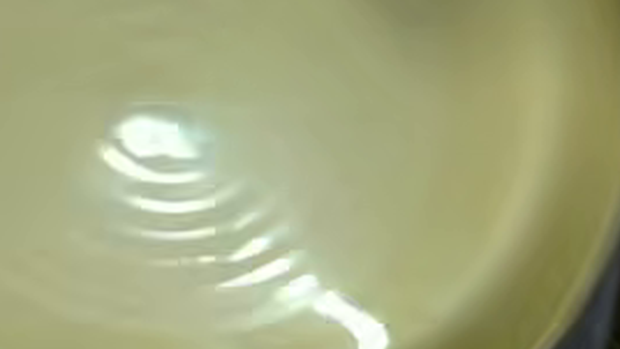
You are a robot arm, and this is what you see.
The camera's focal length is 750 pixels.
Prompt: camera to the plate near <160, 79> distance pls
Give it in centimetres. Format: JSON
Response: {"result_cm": 16.1}

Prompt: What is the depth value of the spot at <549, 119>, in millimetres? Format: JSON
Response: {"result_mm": 158}

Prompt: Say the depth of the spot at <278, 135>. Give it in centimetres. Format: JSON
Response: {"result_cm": 16.4}

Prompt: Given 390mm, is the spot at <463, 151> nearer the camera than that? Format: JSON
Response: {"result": true}

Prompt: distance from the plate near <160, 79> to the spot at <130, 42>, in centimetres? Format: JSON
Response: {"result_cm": 0.9}

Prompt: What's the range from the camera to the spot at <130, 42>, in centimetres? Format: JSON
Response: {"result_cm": 15.8}

